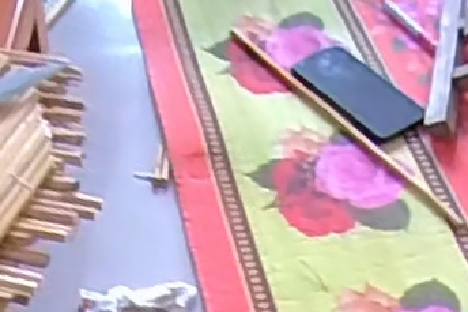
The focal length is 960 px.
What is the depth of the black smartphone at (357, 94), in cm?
109.5
